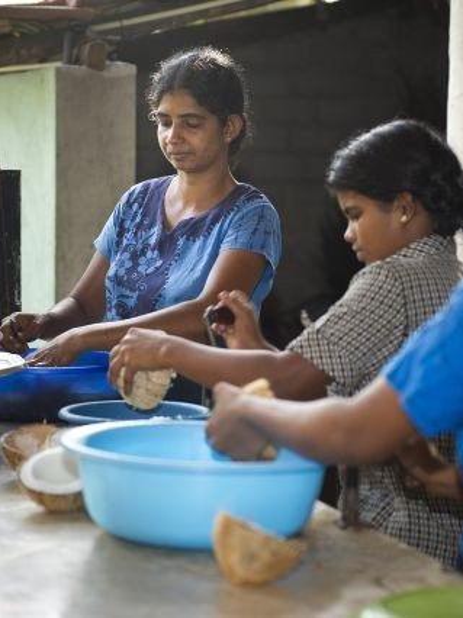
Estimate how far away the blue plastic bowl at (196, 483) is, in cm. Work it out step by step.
Endpoints: (77, 472), (324, 472)
True size ≈ 36.9 cm
Size in the image = 324 − 77 = 247 px
Focal length ≈ 1220 px
Depth = focal length × true size / size in the image = 1220 × 36.9 / 247 = 182.3 cm
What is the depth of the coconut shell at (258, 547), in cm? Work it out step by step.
Endpoints: (213, 526), (302, 557)
True size ≈ 12.9 cm
Size in the image = √((302 − 213)² + (557 − 526)²) = 94 px
Depth = focal length × true size / size in the image = 1220 × 12.9 / 94 = 167.4 cm
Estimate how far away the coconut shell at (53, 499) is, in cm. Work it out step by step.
Endpoints: (18, 486), (81, 490)
True size ≈ 10.6 cm
Size in the image = √((81 − 18)² + (490 − 486)²) = 63 px
Depth = focal length × true size / size in the image = 1220 × 10.6 / 63 = 205.3 cm
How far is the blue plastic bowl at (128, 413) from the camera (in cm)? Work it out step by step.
Endpoints: (57, 414), (206, 407)
True size ≈ 32.4 cm
Size in the image = √((206 − 57)² + (414 − 407)²) = 149 px
Depth = focal length × true size / size in the image = 1220 × 32.4 / 149 = 265.3 cm
